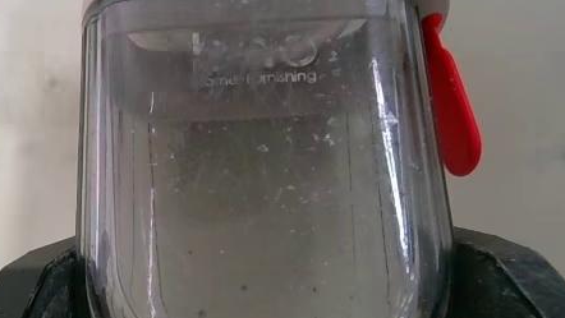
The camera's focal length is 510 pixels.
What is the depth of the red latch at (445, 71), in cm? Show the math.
Actual size: about 3.2 cm
Edge pixels: (434, 15), (466, 174)
Size in the image = sqrt((466 - 434)^2 + (174 - 15)^2) = 162 px
Distance from the camera = focal length * actual size / size in the image = 510 * 3.2 / 162 = 10.1 cm
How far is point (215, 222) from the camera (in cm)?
8.7
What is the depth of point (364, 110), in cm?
8.7
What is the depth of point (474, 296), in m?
0.080
